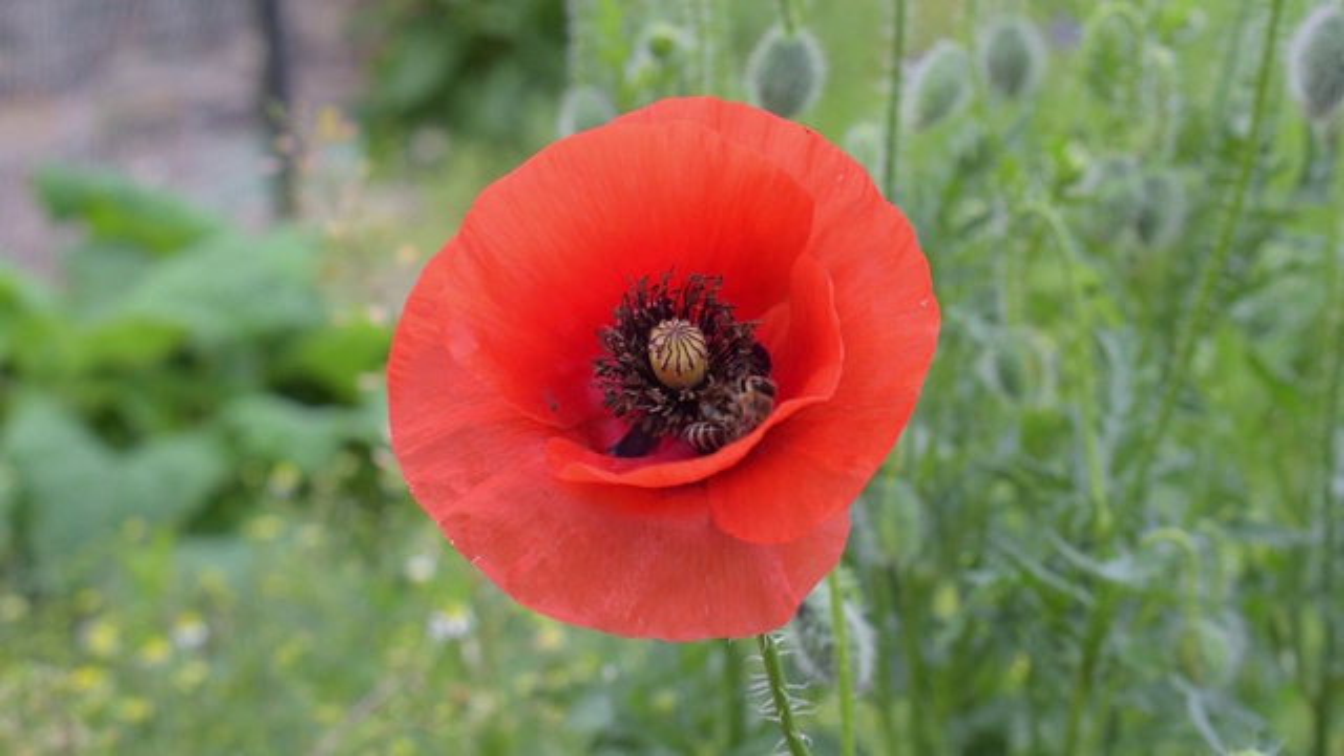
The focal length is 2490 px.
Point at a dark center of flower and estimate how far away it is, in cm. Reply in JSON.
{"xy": [681, 368], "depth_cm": 32.2}
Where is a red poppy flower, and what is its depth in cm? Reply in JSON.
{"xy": [662, 368], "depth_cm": 32.2}
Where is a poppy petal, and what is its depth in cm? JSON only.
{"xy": [578, 521], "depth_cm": 30.6}
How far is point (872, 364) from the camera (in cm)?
30.0
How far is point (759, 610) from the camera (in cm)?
29.6
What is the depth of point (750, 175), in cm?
31.1
